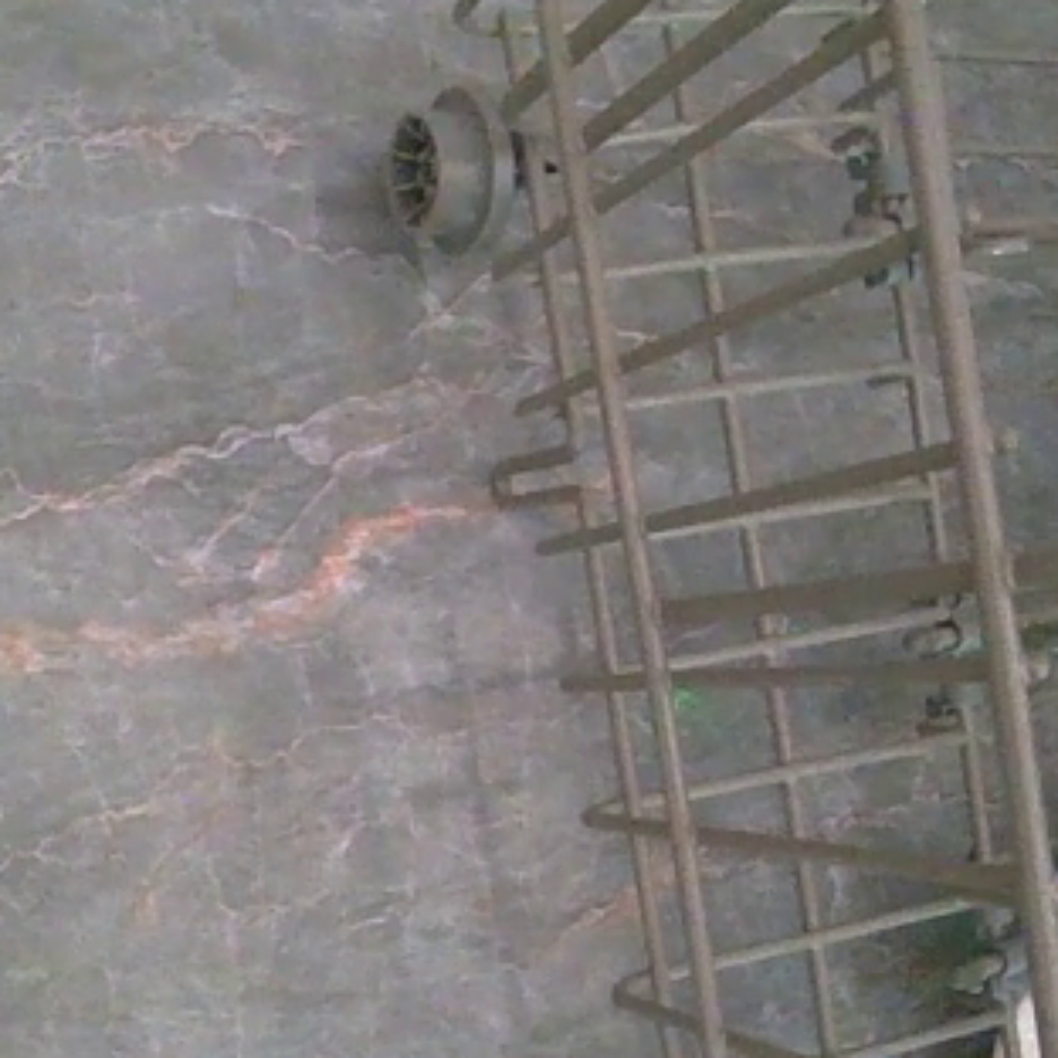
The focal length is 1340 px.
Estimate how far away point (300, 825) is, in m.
0.298
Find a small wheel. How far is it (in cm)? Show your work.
Pixel: (449, 167)
Edge pixels: (452, 89), (452, 256)
Span in the image = 256 - 89 = 167 px
Physical span ~ 3.4 cm
Distance from the camera = focal length * physical span / span in the image = 1340 * 3.4 / 167 = 27.3 cm
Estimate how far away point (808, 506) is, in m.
0.362
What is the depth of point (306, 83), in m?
0.307
